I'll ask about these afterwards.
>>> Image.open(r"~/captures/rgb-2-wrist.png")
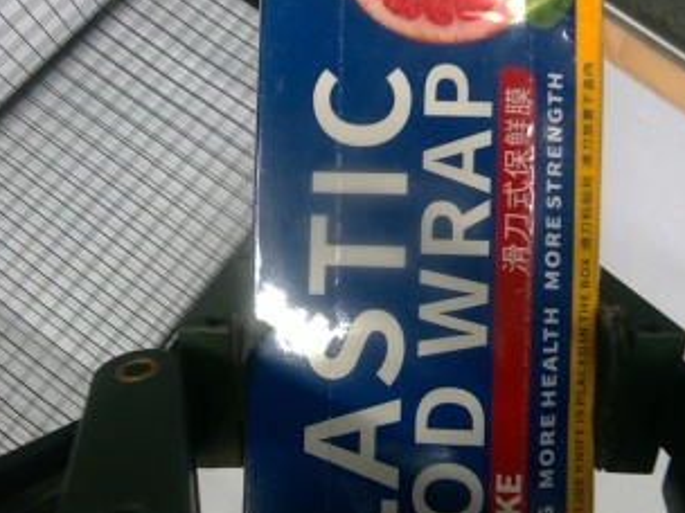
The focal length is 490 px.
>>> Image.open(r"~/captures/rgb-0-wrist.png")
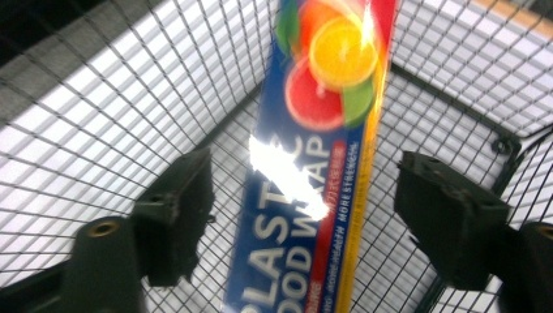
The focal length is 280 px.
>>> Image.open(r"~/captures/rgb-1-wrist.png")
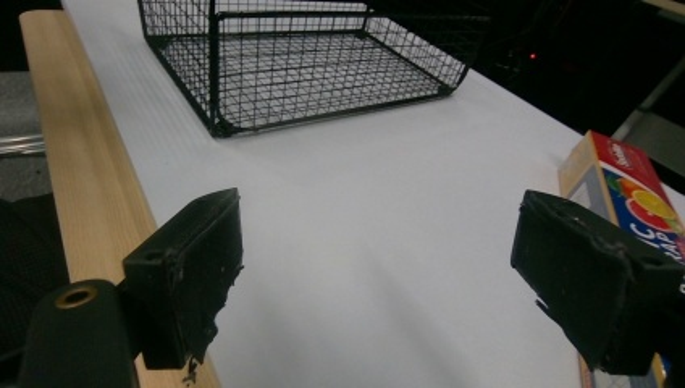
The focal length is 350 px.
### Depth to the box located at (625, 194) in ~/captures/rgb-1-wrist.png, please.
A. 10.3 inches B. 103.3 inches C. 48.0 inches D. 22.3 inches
A. 10.3 inches

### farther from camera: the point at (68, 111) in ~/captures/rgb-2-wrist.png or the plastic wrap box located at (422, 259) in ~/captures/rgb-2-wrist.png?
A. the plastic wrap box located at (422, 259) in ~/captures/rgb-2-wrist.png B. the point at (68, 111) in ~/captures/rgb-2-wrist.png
B. the point at (68, 111) in ~/captures/rgb-2-wrist.png

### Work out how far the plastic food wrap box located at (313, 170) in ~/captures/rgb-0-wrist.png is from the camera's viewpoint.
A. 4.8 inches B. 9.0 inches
A. 4.8 inches

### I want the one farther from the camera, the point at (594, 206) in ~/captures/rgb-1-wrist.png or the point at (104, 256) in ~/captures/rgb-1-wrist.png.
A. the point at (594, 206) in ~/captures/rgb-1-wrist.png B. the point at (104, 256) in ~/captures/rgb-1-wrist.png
A. the point at (594, 206) in ~/captures/rgb-1-wrist.png

